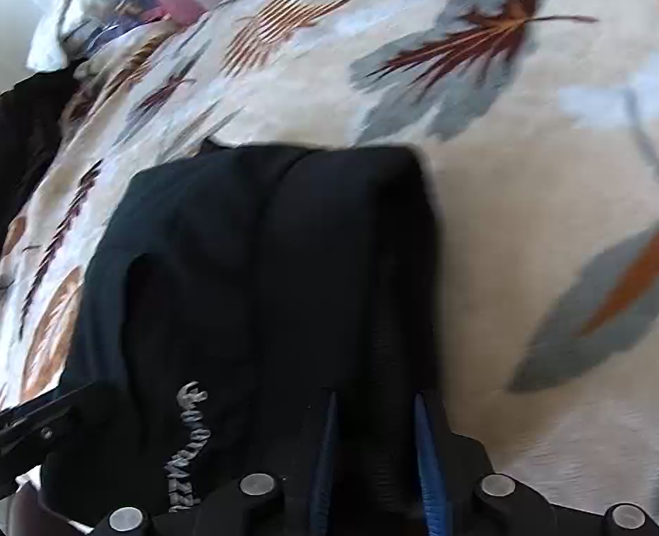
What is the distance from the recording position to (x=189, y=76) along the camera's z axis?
44.9 cm

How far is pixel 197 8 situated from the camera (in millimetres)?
646

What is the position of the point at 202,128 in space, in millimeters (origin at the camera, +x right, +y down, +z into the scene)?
(-112, -121, 354)

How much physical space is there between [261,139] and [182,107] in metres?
0.178

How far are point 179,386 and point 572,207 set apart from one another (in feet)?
0.525

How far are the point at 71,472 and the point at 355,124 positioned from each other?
23.3 centimetres

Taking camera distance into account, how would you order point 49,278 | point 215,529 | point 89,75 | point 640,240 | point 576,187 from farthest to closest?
point 89,75 → point 49,278 → point 576,187 → point 640,240 → point 215,529

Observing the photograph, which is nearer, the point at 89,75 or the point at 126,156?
the point at 126,156

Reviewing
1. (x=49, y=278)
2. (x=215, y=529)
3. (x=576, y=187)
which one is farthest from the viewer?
(x=49, y=278)

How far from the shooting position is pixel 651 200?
0.409 feet

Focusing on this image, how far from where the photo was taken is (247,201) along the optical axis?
0.524 feet

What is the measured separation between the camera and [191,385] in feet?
0.483

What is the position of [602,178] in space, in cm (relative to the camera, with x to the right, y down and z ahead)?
(10.3, -3.6, 14.0)

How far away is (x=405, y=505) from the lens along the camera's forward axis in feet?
0.381

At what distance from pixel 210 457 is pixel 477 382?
0.096 metres

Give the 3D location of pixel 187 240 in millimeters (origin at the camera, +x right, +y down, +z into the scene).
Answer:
(-56, -11, 164)

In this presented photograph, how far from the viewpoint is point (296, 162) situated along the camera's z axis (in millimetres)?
164

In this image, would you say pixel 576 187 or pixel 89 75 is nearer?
pixel 576 187

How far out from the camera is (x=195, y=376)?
5.82 inches

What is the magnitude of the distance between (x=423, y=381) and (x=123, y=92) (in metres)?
0.669

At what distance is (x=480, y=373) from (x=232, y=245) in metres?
0.098

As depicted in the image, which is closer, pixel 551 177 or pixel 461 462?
pixel 461 462

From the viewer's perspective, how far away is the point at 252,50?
1.270ft
